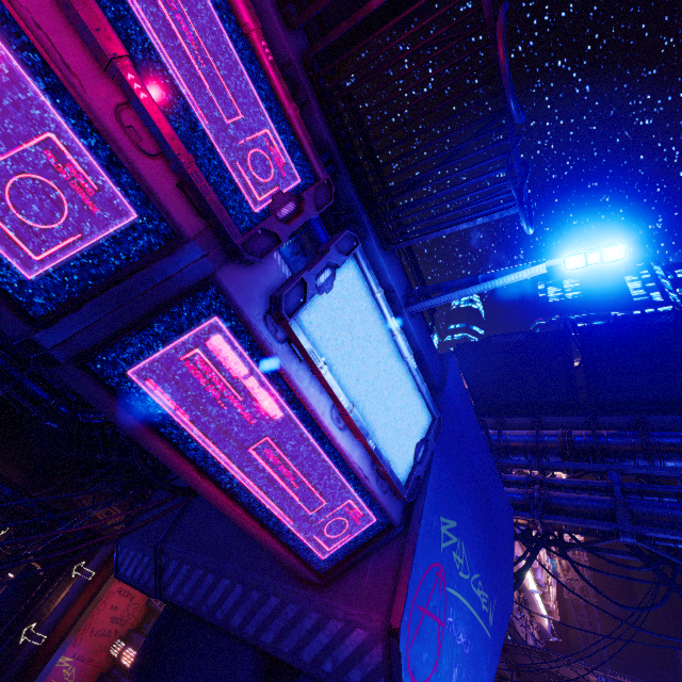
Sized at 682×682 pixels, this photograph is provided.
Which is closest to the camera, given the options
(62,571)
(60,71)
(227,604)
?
(60,71)

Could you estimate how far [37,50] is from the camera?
2.29 m

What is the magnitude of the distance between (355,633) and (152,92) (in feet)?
21.5

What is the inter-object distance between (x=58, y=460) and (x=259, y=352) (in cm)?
2797

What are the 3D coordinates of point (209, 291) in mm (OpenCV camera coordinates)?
(-1241, -467, 3215)

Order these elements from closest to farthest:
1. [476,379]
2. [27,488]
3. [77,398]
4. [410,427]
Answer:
[410,427] → [77,398] → [476,379] → [27,488]

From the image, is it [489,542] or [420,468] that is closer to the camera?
[420,468]

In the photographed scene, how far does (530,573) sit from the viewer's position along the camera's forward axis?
2377 centimetres

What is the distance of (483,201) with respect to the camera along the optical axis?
190 inches

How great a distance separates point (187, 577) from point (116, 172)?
25.0 ft

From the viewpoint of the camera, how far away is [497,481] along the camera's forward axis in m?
10.1

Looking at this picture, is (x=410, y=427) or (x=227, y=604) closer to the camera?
(x=410, y=427)

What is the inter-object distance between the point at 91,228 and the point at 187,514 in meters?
7.37

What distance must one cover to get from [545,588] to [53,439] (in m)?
35.9

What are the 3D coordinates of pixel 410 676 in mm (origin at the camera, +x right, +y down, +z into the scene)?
(914, 4388, 4465)

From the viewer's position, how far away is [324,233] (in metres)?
5.00

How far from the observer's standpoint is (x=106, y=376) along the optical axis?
318 cm

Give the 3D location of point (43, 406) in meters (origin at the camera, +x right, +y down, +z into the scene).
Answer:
(-10.34, 2.28, 11.84)

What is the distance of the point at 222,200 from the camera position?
2.95 m

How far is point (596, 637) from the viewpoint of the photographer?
44156 millimetres

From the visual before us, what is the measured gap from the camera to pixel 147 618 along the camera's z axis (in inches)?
1014

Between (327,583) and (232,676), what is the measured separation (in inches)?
99.1

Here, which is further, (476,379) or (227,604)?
(476,379)
